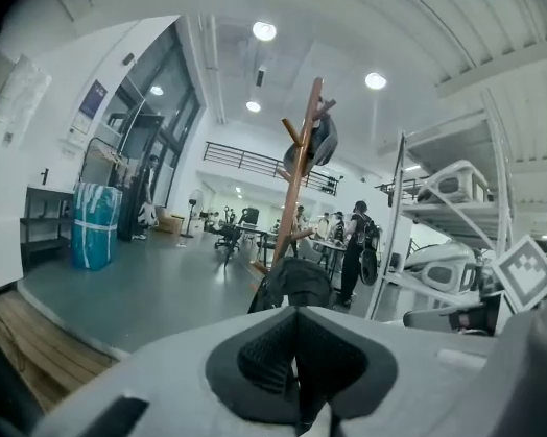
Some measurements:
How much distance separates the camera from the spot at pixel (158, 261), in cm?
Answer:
approx. 206.7cm
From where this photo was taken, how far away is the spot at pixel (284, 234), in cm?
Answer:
approx. 44.0cm
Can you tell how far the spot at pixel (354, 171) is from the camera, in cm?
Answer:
approx. 664.8cm
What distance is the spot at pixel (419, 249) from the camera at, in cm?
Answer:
approx. 65.9cm
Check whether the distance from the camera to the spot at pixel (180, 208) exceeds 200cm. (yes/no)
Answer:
yes
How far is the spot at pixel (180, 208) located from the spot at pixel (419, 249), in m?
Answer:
approx. 6.026m
